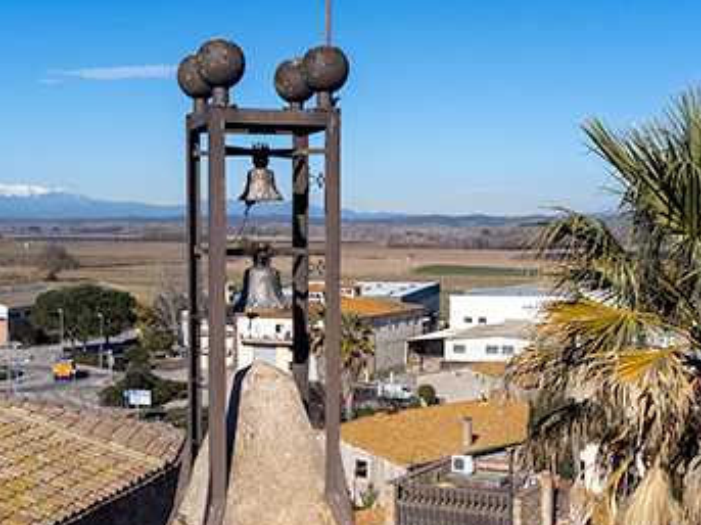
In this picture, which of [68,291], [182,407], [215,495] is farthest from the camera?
[68,291]

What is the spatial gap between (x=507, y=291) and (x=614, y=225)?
6859cm

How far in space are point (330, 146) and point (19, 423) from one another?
8.79 meters

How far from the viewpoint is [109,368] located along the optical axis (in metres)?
63.7

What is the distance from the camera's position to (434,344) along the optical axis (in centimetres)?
7154

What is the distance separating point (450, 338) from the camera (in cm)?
6139

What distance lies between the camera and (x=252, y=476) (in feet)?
18.7

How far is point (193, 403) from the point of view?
634cm

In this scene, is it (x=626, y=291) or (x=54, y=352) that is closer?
(x=626, y=291)

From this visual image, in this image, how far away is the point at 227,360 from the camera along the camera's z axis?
637 centimetres

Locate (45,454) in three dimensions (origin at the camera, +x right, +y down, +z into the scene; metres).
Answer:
(-3.45, 2.18, 12.82)

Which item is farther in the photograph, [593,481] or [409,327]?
[409,327]

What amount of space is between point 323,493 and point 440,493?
1428 centimetres

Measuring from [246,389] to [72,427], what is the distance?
850cm

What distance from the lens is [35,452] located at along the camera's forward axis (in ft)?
41.9

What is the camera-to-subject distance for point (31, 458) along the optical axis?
41.2ft

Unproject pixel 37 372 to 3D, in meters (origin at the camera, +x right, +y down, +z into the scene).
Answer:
(-16.76, 5.95, 60.91)

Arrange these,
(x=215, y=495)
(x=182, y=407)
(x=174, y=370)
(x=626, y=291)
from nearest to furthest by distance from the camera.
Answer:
(x=215, y=495) → (x=626, y=291) → (x=182, y=407) → (x=174, y=370)

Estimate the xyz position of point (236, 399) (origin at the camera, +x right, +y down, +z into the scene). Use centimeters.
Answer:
(-61, 73, 601)

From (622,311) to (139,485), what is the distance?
303 inches

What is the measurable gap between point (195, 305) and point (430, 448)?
26.1 meters

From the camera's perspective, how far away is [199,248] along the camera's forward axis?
6.35 metres

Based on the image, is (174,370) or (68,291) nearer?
(174,370)
